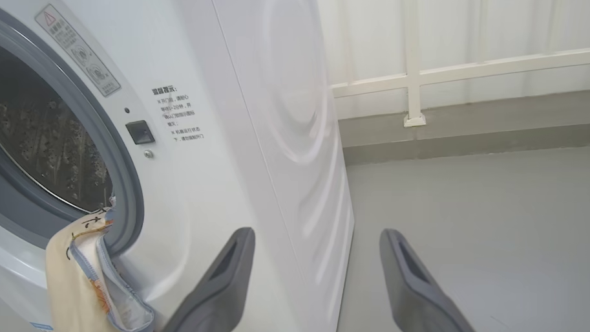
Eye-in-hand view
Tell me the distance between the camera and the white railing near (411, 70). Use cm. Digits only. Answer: 107.7
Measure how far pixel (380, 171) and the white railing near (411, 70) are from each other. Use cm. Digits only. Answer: 34.0
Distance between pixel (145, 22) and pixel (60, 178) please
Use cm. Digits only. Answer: 41.9
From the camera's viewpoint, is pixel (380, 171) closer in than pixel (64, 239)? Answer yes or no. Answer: No.
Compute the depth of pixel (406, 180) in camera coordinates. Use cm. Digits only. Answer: 99.2
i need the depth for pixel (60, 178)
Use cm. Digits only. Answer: 53.4
